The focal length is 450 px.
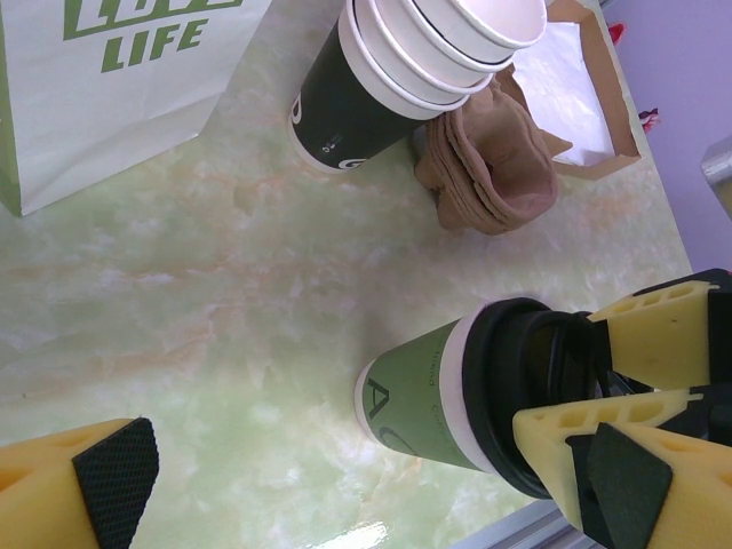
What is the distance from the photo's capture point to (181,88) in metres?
0.21

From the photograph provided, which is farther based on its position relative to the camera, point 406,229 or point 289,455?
point 406,229

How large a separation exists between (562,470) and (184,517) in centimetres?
18.0

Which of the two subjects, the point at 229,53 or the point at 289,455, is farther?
the point at 289,455

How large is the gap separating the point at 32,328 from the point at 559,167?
0.49 metres

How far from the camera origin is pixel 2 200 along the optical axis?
0.21m

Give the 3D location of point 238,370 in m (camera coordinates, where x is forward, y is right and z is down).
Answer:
(0.255, -0.073, 0.055)

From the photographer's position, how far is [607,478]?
0.286 ft

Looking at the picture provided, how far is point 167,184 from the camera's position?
0.26 meters

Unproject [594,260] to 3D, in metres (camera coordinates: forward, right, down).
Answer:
(0.500, 0.255, -0.016)

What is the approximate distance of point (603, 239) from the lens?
1.722 feet

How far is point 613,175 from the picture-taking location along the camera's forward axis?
0.59 metres

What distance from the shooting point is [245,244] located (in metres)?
0.28

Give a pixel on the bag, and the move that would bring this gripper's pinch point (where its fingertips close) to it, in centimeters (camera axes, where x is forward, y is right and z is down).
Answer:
(104, 93), offset (7.9, -10.4, -10.1)

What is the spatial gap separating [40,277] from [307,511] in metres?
0.19

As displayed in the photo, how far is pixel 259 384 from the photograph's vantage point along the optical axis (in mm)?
259

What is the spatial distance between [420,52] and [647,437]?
188mm

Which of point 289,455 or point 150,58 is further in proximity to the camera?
point 289,455

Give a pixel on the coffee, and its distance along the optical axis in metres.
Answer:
(418, 395), 0.223 metres
